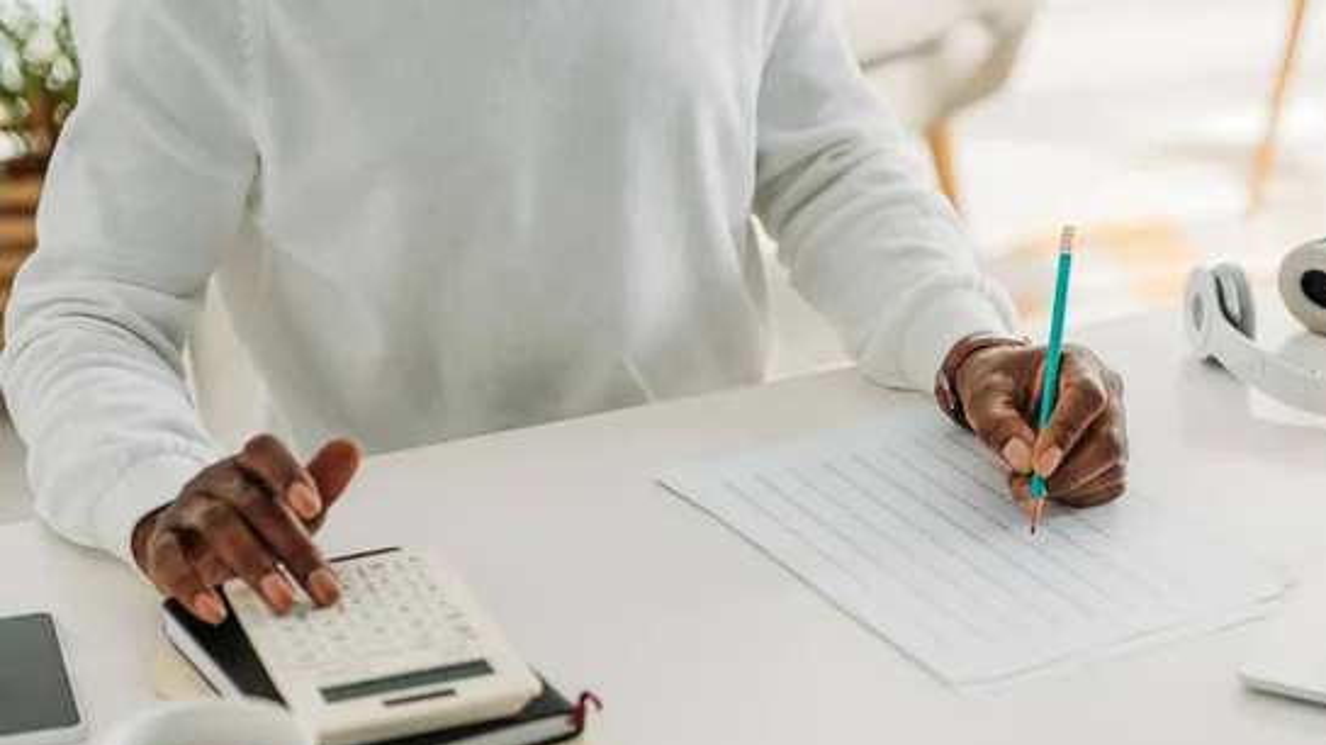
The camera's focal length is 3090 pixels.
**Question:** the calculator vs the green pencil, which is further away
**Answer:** Looks like the green pencil.

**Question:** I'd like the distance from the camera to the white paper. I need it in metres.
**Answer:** Depth: 1.52 metres.

